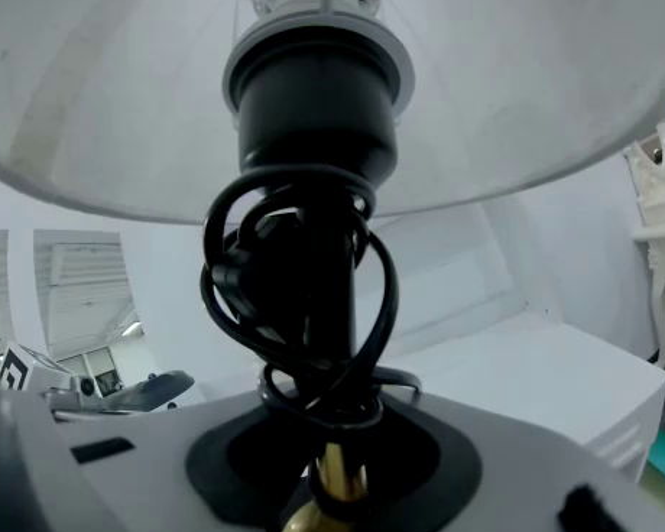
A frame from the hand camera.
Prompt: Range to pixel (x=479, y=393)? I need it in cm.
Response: 40

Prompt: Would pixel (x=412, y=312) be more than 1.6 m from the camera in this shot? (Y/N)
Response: N

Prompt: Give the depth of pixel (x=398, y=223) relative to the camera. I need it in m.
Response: 0.82

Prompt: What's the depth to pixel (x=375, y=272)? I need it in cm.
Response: 85

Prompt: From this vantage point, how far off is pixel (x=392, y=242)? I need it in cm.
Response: 83

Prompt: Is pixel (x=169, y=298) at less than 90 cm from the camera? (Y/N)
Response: N

